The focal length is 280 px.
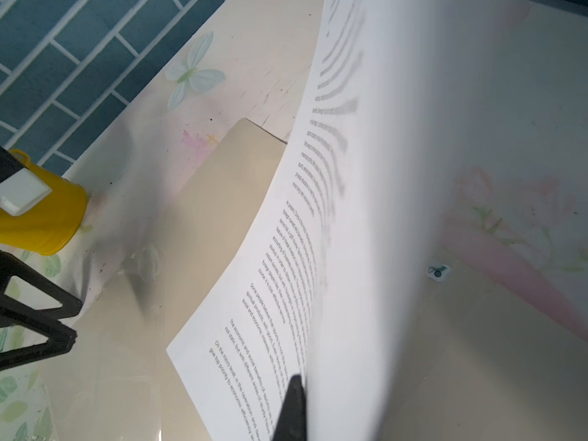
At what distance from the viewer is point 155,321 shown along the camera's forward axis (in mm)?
250

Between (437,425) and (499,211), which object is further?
(499,211)

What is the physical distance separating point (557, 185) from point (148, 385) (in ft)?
1.045

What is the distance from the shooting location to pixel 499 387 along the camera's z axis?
14.0 cm

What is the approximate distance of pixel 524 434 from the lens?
0.131 meters

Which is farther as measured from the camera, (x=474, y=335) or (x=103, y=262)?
(x=103, y=262)

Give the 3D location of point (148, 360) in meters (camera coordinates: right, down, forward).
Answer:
(-0.122, 0.111, 0.239)

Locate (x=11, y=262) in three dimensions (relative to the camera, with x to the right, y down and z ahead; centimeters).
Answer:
(-24.5, 3.4, 25.0)

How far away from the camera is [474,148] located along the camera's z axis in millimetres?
192

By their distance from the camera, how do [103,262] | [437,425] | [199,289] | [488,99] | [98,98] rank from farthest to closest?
[98,98], [103,262], [199,289], [488,99], [437,425]

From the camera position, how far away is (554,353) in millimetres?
137

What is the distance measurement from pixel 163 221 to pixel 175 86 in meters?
0.186

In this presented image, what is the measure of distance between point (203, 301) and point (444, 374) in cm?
17.8

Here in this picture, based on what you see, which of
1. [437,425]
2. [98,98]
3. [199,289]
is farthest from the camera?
[98,98]

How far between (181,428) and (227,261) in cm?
11.8

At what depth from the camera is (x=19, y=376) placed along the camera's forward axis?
30.1 centimetres

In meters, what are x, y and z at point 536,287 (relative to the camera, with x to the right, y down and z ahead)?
(0.133, 0.034, 0.150)

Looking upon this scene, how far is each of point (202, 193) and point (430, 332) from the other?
0.745 ft

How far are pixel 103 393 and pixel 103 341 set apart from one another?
0.043m

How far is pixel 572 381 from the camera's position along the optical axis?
0.131 meters

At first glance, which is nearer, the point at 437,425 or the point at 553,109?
the point at 437,425

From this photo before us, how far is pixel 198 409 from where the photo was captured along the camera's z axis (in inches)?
8.07

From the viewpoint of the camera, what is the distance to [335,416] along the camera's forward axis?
70 millimetres
